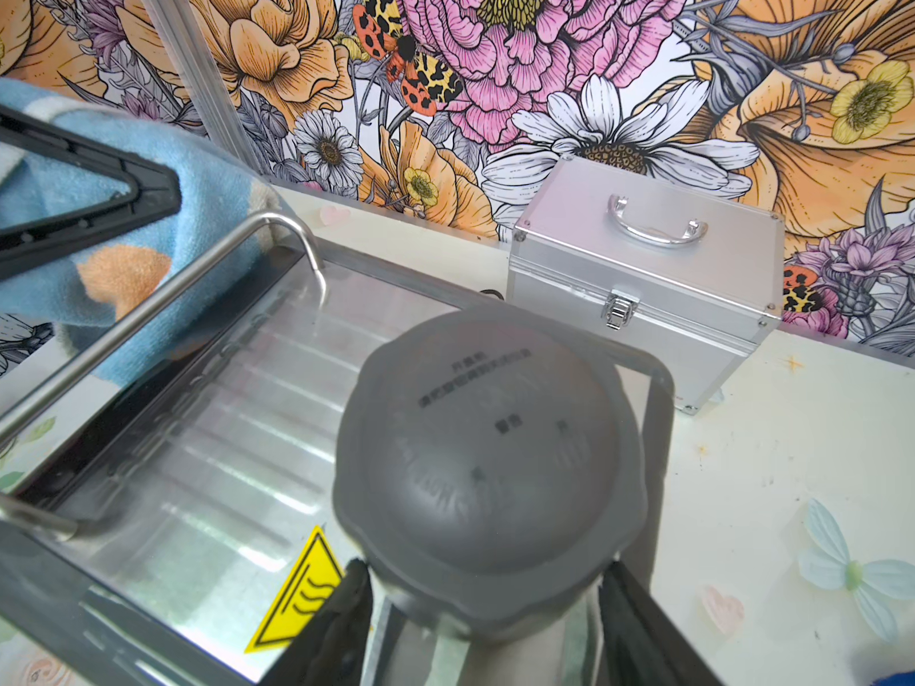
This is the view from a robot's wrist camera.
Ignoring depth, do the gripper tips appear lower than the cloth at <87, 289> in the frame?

Yes.

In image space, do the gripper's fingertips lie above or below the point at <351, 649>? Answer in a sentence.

The gripper's fingertips appear above the point at <351, 649> in the frame.

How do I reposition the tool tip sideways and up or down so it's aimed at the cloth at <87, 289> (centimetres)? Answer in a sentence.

Getting the TCP in line with the cloth at <87, 289> takes 16.8 centimetres left and 4.1 centimetres up.

